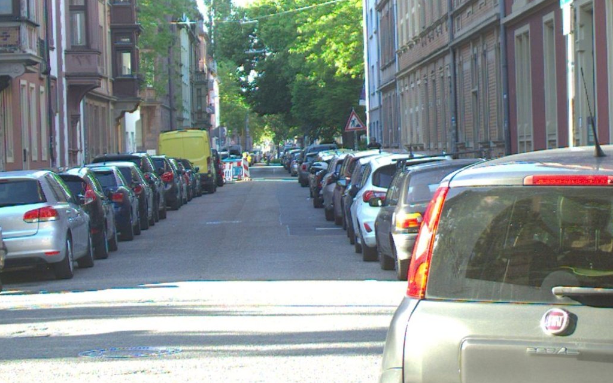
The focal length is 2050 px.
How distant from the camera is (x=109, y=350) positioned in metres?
15.5

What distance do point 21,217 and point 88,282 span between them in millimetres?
1372

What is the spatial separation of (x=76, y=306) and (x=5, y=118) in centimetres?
2904

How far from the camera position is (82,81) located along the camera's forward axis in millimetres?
68204

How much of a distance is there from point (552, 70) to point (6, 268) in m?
17.5

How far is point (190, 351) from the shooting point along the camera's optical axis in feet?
50.4

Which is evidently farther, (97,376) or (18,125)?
(18,125)

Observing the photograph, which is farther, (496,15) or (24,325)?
(496,15)

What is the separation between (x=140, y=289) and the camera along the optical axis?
23.8 metres

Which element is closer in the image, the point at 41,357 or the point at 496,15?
the point at 41,357

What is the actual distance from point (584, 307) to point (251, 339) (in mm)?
9569

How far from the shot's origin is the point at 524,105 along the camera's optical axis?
143 ft

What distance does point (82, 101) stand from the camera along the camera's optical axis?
224 ft

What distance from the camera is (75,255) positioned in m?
26.5

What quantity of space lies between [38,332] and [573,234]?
1157 centimetres

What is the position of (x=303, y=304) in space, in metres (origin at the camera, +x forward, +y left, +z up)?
(20.57, 0.03, -1.13)

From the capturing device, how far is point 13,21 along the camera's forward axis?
50.0 metres

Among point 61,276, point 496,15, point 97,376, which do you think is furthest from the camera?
point 496,15

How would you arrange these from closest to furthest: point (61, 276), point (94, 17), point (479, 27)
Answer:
point (61, 276) → point (479, 27) → point (94, 17)

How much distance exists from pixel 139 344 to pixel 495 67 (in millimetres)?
35730

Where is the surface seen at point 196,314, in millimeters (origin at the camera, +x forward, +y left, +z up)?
(19720, 1062, -1171)

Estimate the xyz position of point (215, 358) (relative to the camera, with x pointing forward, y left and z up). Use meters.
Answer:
(14.80, 0.66, -1.19)

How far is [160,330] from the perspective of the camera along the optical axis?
1760 cm
